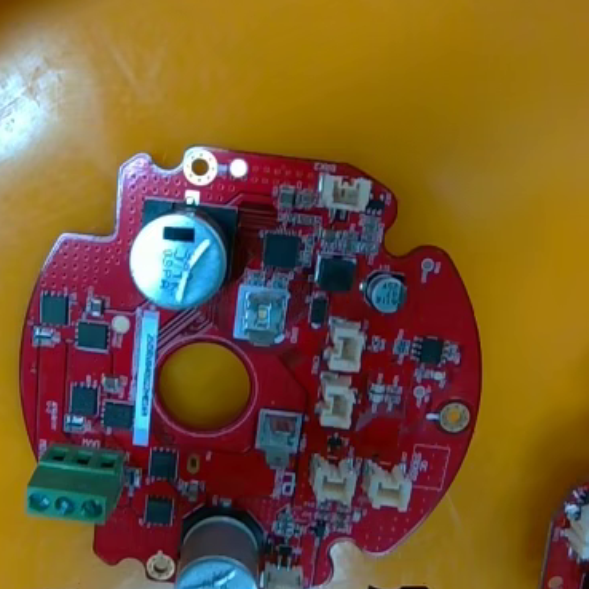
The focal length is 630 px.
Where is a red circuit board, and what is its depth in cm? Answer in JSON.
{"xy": [404, 372], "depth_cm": 12.2}
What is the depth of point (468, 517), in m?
0.15
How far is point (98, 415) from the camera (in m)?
0.13
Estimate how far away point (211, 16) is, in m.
0.12
